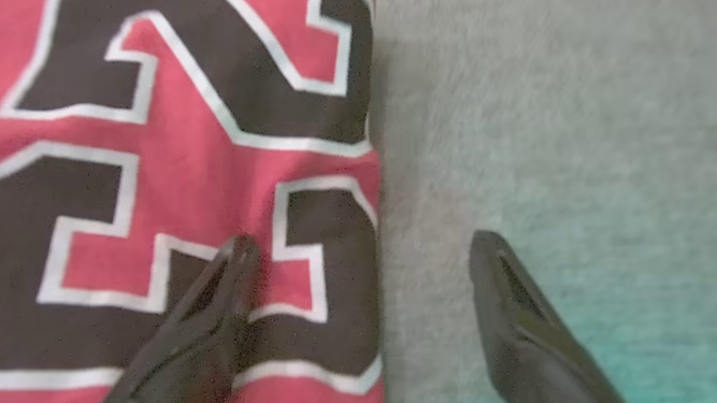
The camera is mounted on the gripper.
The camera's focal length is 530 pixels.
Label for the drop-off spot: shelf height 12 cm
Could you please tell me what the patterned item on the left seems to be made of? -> Fabric, it seems
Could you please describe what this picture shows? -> Two dark gripper fingers are held over a red item with bold black, white-outlined shapes, which lies beside a plain greyish surface with a teal tint at the lower right.
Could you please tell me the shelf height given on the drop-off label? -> 12 cm
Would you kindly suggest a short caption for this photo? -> Gripper at the edge of bold-patterned cloth
How far is the spot at column 338, row 158 located from the point at column 74, row 193, in inches? Answer in JSON. -> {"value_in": 1.9}
How much more remote from the camera is the spot at column 492, row 24 than the spot at column 338, row 158, in inches? Answer in JSON. -> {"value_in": 1.3}
